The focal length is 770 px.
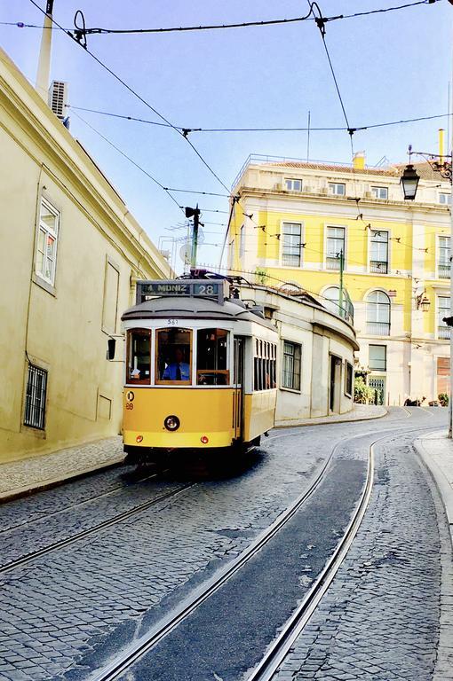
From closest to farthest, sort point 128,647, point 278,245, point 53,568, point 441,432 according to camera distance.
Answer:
point 128,647, point 53,568, point 441,432, point 278,245

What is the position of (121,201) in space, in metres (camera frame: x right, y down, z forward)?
(-2.78, -3.67, 20.44)

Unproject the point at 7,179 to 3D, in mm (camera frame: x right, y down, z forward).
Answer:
(-3716, -2736, 13141)

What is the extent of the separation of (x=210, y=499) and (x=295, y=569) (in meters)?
3.52

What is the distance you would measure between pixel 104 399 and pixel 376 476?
8867 mm

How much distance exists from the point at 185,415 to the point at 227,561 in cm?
476

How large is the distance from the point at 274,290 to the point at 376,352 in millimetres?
19355

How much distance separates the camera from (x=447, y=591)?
20.4ft

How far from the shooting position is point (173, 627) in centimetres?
525

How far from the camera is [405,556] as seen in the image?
7.41 m

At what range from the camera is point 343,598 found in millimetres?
6043

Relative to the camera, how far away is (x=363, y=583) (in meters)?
6.50

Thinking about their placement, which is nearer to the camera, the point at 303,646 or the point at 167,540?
the point at 303,646

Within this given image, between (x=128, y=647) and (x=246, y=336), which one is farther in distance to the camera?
(x=246, y=336)

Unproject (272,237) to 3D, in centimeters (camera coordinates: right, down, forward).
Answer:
(269, -609, 4559)

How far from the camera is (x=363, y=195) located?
152 feet

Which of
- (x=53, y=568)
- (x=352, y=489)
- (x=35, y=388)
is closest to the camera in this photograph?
(x=53, y=568)

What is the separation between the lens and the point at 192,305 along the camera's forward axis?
40.0ft

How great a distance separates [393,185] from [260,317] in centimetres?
3481

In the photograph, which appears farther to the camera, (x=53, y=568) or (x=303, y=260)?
(x=303, y=260)

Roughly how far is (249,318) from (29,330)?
4287 millimetres

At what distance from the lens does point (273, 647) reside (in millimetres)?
4902

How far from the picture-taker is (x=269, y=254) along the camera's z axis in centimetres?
4566
